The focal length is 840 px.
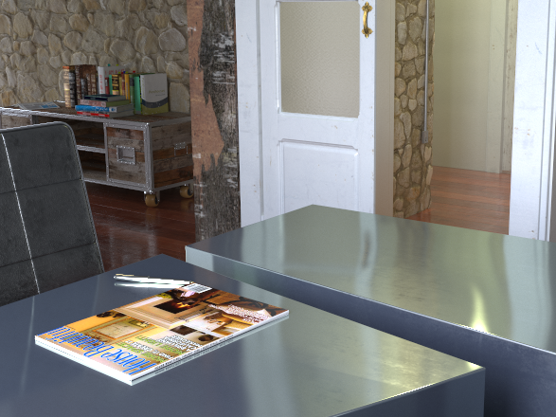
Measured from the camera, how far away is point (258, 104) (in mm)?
3230

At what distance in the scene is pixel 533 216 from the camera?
8.60 ft

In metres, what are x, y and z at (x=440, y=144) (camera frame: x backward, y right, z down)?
(-5.93, 1.16, -0.46)

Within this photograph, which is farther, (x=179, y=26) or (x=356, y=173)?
(x=179, y=26)

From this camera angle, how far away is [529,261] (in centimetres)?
155

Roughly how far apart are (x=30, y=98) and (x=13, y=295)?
494 cm

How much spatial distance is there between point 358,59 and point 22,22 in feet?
12.5

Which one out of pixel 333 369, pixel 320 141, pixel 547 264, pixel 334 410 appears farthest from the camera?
pixel 320 141

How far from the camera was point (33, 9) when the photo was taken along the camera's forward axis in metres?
5.92

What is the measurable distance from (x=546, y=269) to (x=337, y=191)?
1.64 meters

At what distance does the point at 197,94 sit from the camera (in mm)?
3451

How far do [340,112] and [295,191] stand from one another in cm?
38

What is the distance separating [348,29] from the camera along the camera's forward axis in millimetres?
2943

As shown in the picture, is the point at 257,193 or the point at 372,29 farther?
the point at 257,193

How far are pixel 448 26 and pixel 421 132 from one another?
4.83ft

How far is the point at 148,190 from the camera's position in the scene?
187 inches

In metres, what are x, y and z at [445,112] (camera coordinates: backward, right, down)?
(-5.86, 1.18, -0.68)

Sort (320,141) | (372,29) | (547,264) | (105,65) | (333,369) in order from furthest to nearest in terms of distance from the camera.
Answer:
(105,65)
(320,141)
(372,29)
(547,264)
(333,369)

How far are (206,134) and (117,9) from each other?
230 centimetres

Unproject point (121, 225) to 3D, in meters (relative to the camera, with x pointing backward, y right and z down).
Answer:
(-4.50, -0.83, 0.09)

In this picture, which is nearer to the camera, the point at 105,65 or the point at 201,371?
the point at 201,371

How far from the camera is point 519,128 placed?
2.59 meters

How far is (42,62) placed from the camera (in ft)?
19.7
